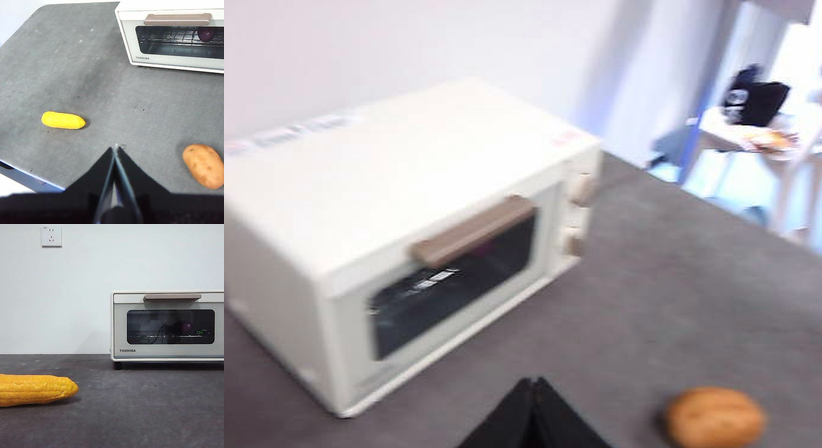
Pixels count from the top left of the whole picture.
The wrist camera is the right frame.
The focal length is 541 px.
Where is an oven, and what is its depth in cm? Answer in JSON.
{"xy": [398, 227], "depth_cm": 43.6}
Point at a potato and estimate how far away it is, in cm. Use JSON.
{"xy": [716, 420], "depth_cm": 52.2}
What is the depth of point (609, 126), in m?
1.473
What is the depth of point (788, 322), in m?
0.719
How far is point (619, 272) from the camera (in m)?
0.756
